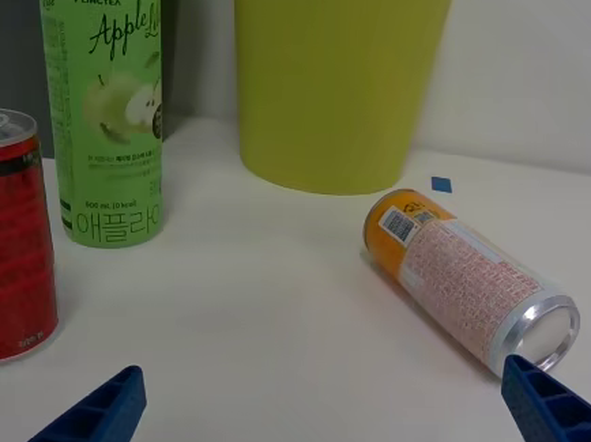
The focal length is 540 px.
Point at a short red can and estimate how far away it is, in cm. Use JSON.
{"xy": [21, 248], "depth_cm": 22.1}
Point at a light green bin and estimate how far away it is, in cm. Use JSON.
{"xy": [342, 45], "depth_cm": 39.8}
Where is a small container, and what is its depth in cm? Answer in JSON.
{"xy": [465, 282], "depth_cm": 27.4}
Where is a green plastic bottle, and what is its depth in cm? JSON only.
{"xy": [102, 127], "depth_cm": 30.0}
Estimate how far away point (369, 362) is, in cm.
27.3
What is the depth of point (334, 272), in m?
0.347
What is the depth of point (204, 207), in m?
0.408
